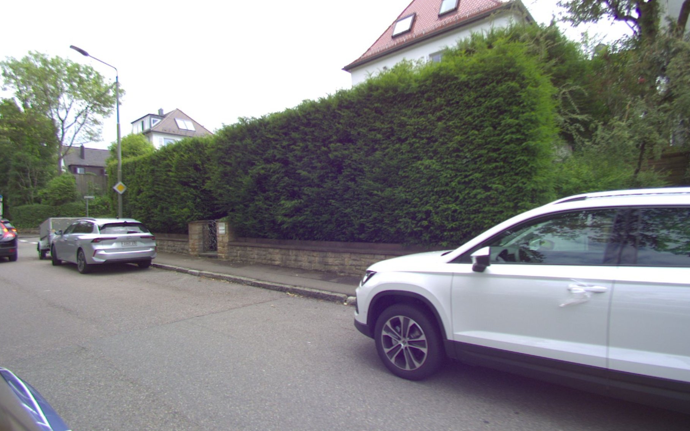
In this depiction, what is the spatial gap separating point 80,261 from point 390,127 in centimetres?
887

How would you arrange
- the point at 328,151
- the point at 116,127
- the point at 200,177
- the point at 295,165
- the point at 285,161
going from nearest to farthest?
the point at 328,151, the point at 295,165, the point at 285,161, the point at 200,177, the point at 116,127

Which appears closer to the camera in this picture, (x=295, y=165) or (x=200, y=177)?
(x=295, y=165)

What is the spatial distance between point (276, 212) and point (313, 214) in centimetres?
118

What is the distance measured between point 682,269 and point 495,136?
4.28 metres

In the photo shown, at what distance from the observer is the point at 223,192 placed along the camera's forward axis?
11.3 m

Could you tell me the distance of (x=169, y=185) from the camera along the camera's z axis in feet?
44.6

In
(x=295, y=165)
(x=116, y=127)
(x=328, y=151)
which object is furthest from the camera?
(x=116, y=127)

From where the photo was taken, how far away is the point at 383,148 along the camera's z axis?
26.2ft

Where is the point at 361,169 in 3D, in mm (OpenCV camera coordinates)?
(356, -1022, 8632)

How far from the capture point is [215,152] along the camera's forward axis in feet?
38.1

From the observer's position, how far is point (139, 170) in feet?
49.1

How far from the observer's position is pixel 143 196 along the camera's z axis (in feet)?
48.1

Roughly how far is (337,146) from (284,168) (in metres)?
1.80

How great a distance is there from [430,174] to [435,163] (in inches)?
10.8

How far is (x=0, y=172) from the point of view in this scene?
33879 mm

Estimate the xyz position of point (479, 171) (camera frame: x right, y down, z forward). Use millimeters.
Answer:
(2232, -712, 6381)

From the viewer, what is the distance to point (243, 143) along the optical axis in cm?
1066

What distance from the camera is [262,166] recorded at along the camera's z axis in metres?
9.81

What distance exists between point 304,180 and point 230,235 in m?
3.56

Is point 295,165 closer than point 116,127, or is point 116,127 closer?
point 295,165

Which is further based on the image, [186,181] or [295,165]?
[186,181]

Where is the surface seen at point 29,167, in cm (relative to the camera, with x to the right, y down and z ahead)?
(-2660, -397, 3130)
